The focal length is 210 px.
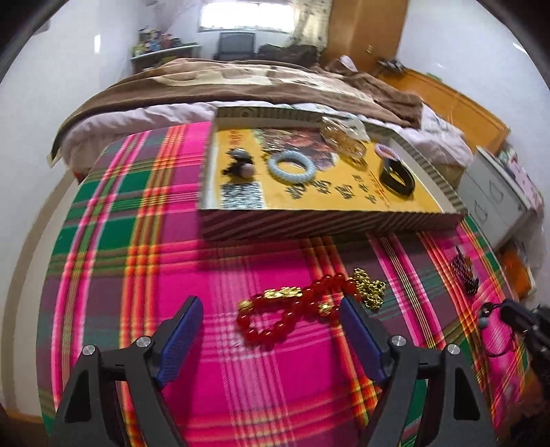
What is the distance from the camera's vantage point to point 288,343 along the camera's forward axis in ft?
0.40

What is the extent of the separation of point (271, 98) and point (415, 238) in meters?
0.60

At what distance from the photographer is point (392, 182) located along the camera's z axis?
227mm

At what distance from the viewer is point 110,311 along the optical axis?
112 millimetres

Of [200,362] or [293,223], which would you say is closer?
[200,362]

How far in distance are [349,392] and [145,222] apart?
20.6 centimetres

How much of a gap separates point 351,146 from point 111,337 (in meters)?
0.33

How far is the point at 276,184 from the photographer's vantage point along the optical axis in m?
0.21

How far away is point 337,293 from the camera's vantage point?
14.6 centimetres

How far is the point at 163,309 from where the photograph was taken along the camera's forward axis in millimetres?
122

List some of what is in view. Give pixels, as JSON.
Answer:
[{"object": "teal bead", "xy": [483, 323]}]

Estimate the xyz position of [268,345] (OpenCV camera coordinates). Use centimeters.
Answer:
(-0.2, 6.4, 11.9)

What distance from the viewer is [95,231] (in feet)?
0.49

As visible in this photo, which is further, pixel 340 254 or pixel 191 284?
pixel 340 254

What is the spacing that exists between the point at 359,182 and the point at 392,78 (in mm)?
2123

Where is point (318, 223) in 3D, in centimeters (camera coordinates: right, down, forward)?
(3.4, -1.3, 15.7)

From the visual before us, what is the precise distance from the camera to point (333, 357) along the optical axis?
117 millimetres

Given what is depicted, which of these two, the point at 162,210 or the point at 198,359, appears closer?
the point at 198,359
